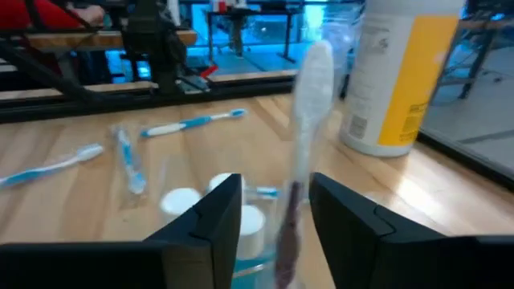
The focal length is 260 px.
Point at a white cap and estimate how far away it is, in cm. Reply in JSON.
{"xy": [181, 199], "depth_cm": 15.4}
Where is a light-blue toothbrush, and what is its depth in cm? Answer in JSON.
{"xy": [129, 157], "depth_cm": 35.5}
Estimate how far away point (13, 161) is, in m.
0.344
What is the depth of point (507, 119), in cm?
256.9
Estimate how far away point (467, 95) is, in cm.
314.8
